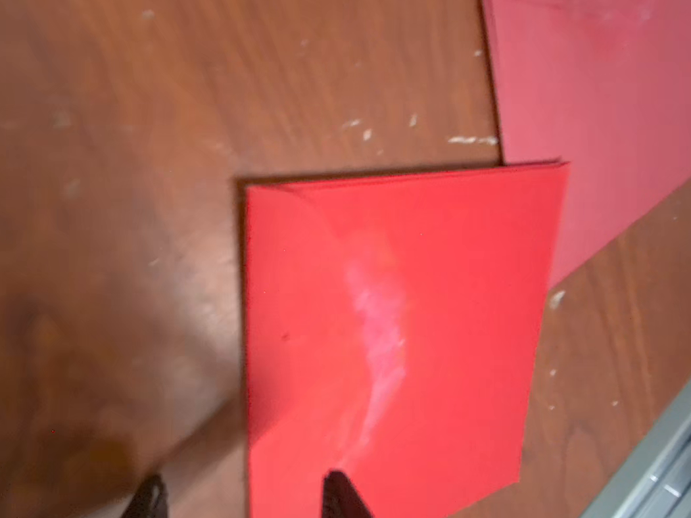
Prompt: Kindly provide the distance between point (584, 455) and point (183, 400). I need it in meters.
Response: Straight line: 0.186 meters.

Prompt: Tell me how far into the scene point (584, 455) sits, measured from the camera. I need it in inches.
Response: That's 8.6 inches.

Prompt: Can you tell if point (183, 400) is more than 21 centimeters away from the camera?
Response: no

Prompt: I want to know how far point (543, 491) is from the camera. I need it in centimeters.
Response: About 20.5 centimeters.

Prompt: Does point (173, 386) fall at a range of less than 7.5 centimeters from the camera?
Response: no

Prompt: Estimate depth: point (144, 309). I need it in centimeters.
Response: Depth: 8.9 centimeters.

